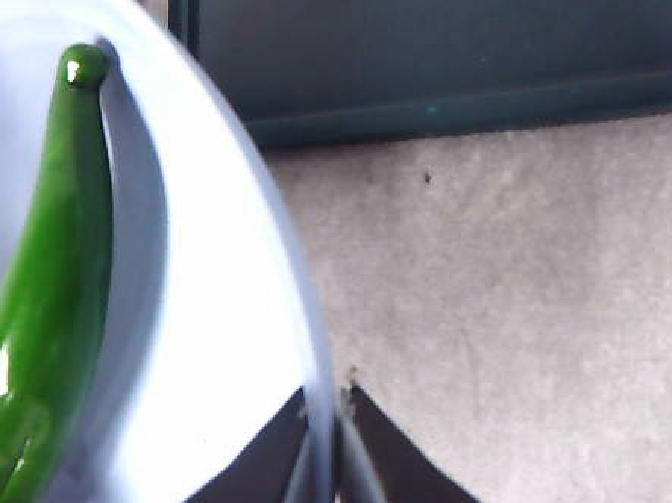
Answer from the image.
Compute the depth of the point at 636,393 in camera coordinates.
approximately 20.9 centimetres
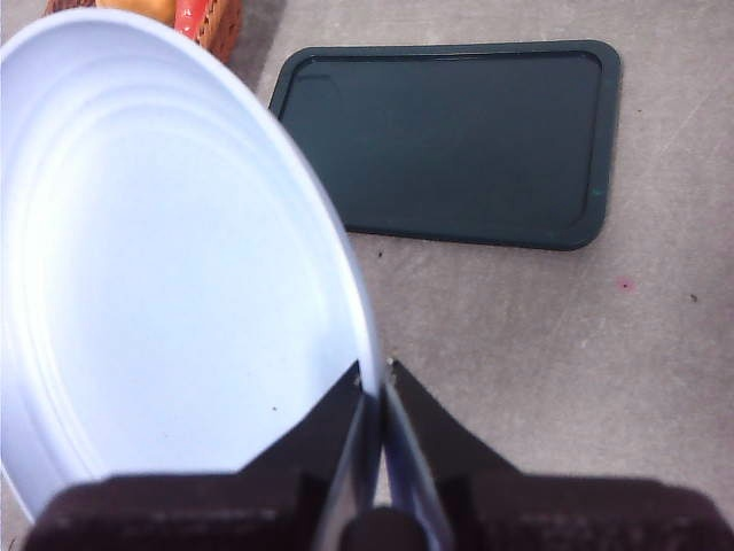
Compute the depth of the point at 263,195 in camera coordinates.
approximately 15.6 centimetres
